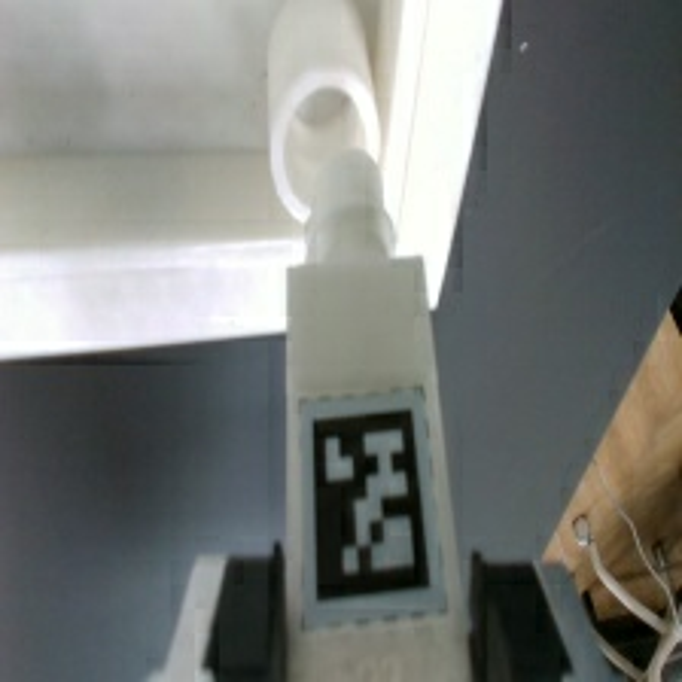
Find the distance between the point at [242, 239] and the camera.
Roughly 153mm

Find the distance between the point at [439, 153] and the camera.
Roughly 149mm

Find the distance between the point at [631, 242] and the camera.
Roughly 227mm

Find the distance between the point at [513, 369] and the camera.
Roughly 257mm

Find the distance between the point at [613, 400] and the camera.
Roughly 289mm

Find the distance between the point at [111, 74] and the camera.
Roughly 149mm

